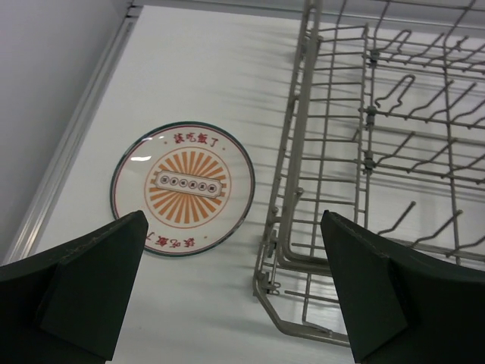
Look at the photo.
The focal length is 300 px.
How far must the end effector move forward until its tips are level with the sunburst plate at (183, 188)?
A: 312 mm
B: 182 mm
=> B
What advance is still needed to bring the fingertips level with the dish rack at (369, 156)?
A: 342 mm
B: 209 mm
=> B
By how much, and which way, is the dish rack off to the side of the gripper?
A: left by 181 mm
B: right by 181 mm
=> B
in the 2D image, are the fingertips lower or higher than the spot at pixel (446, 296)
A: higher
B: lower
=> A
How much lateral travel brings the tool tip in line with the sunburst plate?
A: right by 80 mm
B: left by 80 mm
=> B
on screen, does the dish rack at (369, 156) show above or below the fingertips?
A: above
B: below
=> A
